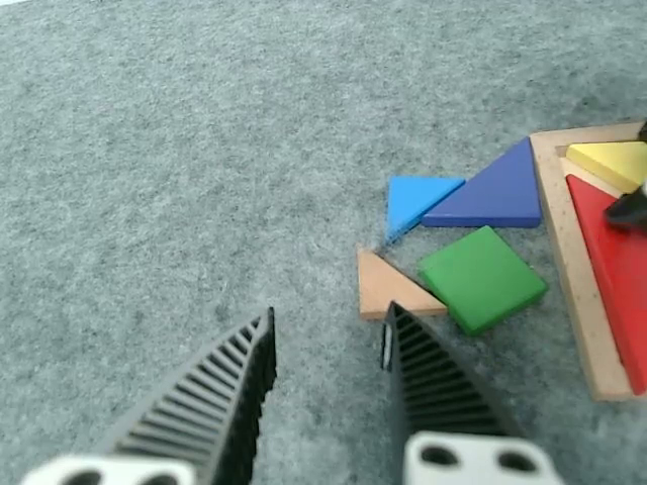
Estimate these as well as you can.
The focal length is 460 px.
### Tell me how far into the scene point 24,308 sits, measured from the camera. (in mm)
Depth: 190 mm.

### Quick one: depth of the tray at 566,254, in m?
About 0.18 m.

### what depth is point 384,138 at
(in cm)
22 cm.

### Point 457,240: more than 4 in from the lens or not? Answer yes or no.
yes

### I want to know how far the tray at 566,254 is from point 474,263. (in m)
I get 0.04 m.

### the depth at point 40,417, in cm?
It's about 17 cm away.

